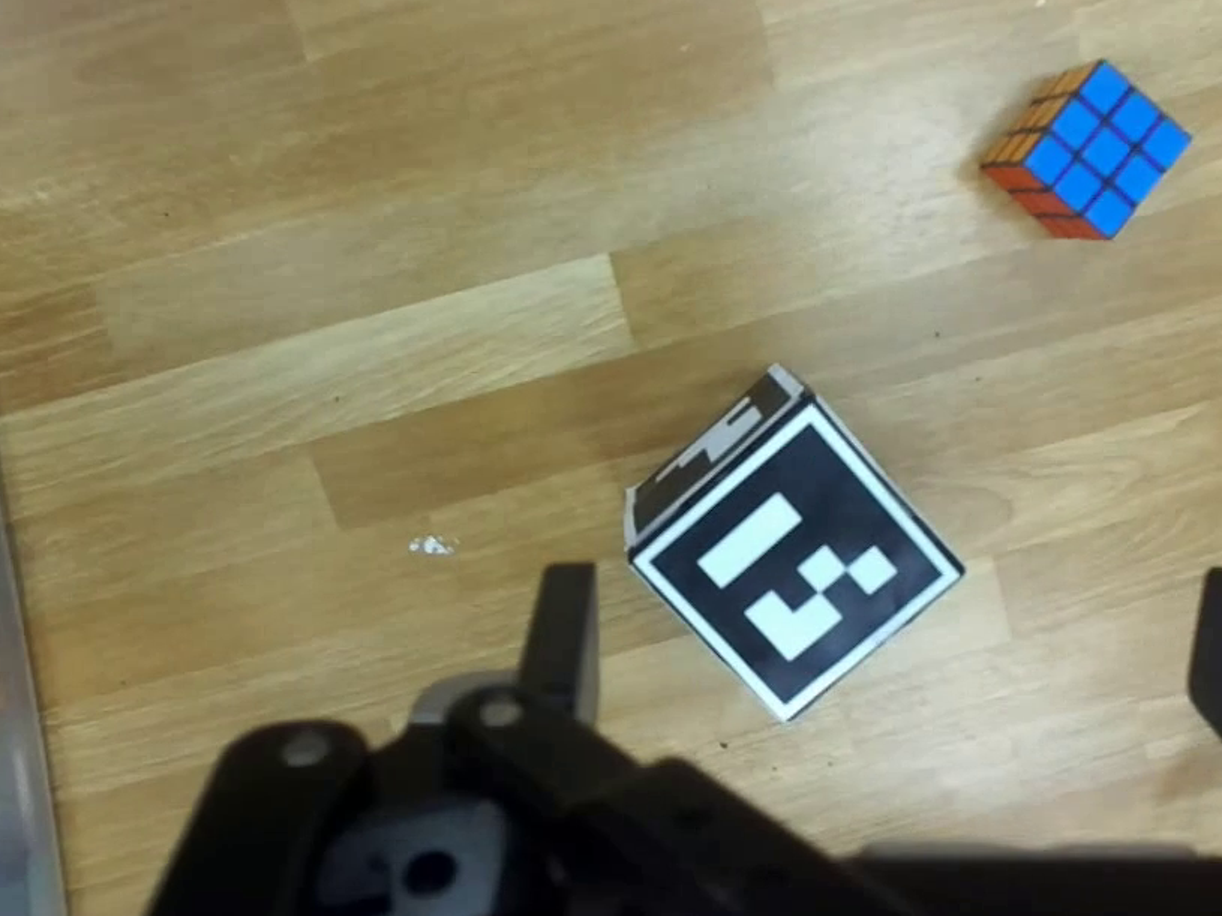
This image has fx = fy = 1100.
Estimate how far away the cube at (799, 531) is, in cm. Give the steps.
Real span ≈ 5.2 cm
Edge pixels: (692, 625), (876, 465)
Apparent span = √((876 - 692)² + (625 - 465)²) = 244 px
Distance = focal length · real span / apparent span = 1100 · 5.2 / 244 = 23.4 cm
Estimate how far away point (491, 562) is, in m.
0.305
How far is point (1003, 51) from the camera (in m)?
0.280
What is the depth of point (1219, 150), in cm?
28.8
